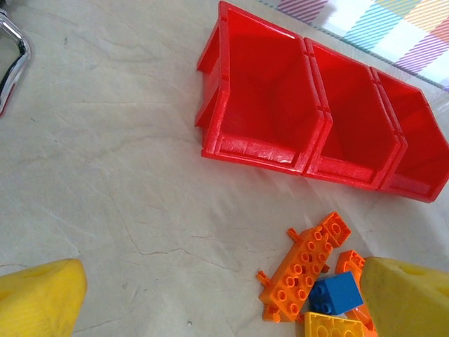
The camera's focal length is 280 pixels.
Horizontal centring check: should the small blue brick at column 338, row 295 move left or right, with the camera held still?
left
Would the gripper be moving toward the long orange brick at column 302, row 270 if it traveled left? Yes or no?
no
so is the yellow brick at column 330, row 326 more than 9.5cm from the fingertips in a straight line or what? Yes or no?
yes
To be placed on the yellow brick at column 330, row 326, does the long orange brick at column 302, row 270 have to go down or up in the frame?
down
